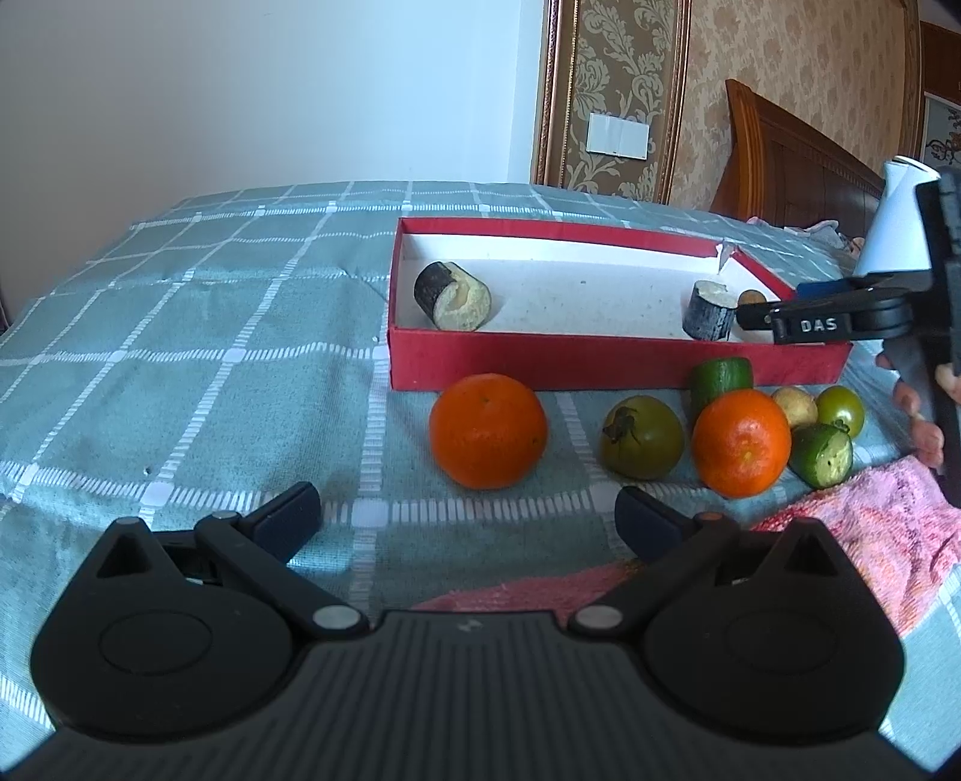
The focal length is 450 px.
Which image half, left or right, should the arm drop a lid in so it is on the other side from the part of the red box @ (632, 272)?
left
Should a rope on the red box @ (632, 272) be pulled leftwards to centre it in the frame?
yes
